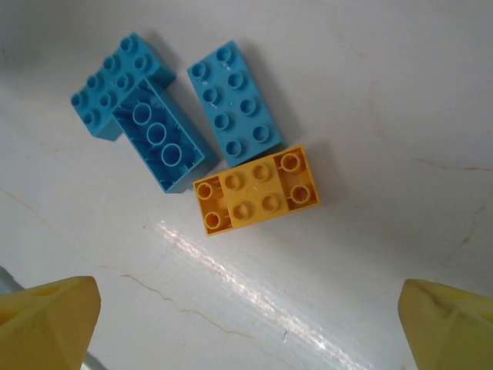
The side of the image the blue lego at <247, 132> must move toward to reach the blue brick at <134, 62> is the left.
Considering only the image's vertical axis, the way the blue brick at <134, 62> lies from the blue lego at <247, 132> is up.
